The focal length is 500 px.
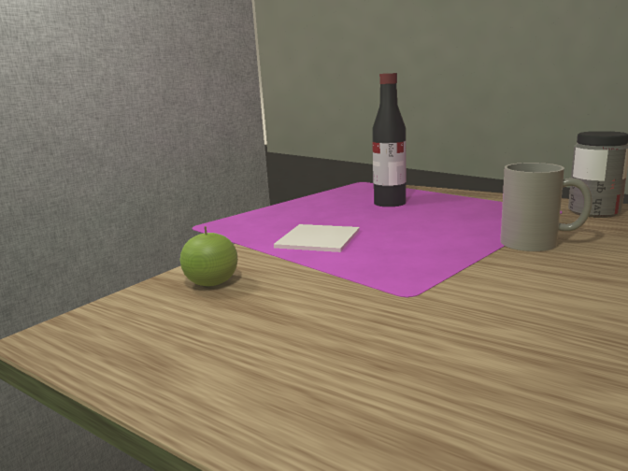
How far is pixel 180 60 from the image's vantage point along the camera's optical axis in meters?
1.055

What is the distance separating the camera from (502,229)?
2.206 feet

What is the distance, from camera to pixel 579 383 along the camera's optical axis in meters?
0.371

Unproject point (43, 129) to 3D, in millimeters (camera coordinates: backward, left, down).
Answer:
(-855, 448, -176)

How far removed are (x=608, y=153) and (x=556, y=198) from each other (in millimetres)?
187

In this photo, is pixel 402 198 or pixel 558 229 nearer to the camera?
pixel 558 229

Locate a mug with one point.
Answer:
[536, 206]

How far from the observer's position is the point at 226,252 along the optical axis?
1.902 feet

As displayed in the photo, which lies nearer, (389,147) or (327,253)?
(327,253)

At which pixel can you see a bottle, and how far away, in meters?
(389, 148), 0.868 meters

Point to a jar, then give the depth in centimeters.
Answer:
(600, 172), 74.3 centimeters

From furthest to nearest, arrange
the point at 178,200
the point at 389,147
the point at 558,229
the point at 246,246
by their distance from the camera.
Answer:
the point at 178,200 > the point at 389,147 > the point at 246,246 > the point at 558,229

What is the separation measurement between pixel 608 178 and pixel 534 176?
218mm

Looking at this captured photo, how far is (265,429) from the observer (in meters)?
0.349

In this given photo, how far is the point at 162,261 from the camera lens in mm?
1085

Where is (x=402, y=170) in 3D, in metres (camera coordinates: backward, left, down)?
(-0.887, -0.159, -0.116)

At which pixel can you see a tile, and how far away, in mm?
[318, 237], 733 mm

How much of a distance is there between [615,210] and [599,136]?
12.0 centimetres

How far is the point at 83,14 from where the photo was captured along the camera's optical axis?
88.3 cm

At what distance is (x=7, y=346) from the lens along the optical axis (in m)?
0.492

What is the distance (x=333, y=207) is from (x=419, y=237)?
9.20 inches
